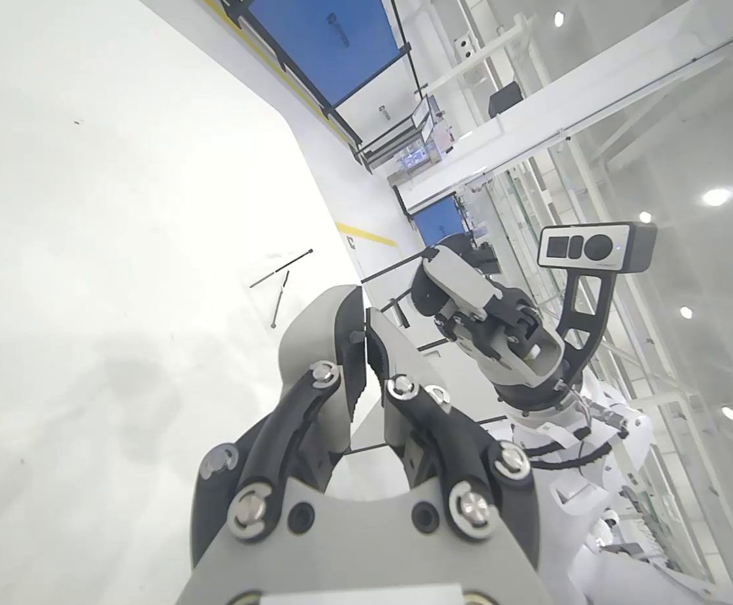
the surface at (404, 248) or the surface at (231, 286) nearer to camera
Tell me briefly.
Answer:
The surface at (231, 286).
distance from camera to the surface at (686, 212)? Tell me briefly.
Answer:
Its depth is about 2.9 metres.
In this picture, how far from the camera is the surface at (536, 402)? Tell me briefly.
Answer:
It's roughly 0.2 metres from the lens.
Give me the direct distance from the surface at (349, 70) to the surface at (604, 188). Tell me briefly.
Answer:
It's about 3.3 metres.
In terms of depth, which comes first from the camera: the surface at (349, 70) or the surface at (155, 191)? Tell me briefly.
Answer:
The surface at (155, 191) is nearer.
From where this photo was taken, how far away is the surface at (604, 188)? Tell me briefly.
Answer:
Roughly 3.5 metres.
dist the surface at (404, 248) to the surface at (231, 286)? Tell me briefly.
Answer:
Around 2.8 metres, point to point.
